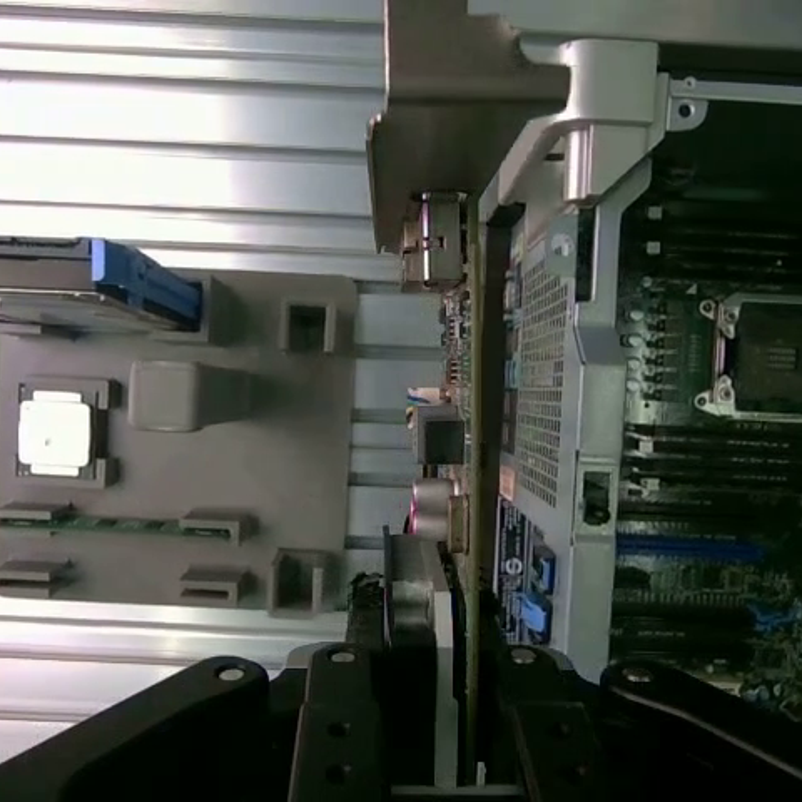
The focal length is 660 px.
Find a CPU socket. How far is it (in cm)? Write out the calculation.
Location: (781, 350)
Edges: (774, 419), (779, 296)
Apparent span = √((779 - 774)² + (419 - 296)²) = 123 px
Real span ≈ 7.4 cm
Distance from the camera = focal length × real span / apparent span = 660 × 7.4 / 123 = 39.7 cm
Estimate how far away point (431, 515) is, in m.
0.143
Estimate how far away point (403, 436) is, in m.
0.408
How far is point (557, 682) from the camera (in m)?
0.100
